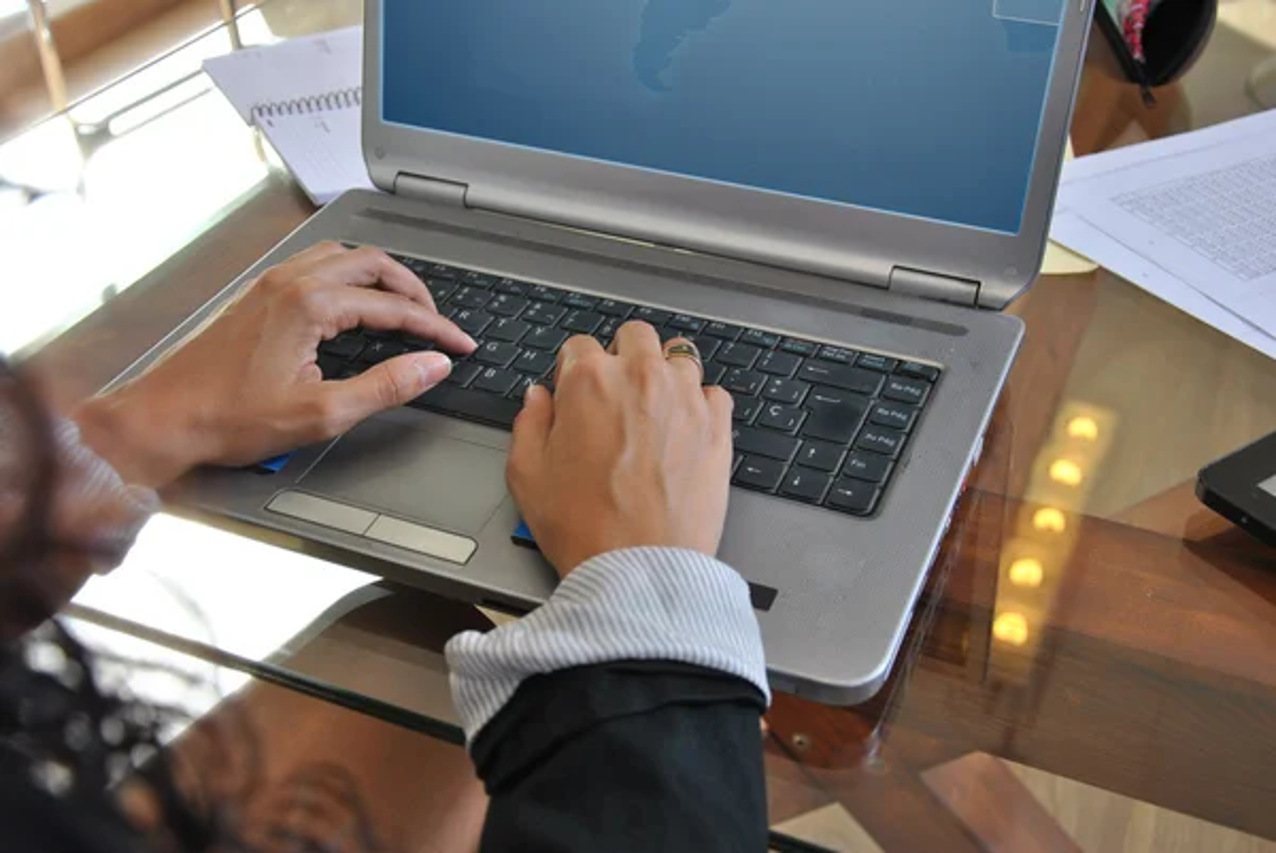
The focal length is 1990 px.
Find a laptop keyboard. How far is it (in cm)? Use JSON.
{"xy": [766, 375], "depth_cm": 90.7}
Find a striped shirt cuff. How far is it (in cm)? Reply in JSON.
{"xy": [613, 626], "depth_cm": 75.2}
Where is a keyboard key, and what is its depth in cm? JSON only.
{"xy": [471, 405], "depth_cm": 90.3}
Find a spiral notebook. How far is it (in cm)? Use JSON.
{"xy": [305, 105], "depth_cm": 119.2}
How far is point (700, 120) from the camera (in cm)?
96.8
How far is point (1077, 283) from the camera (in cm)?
103.2
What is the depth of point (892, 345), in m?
0.92
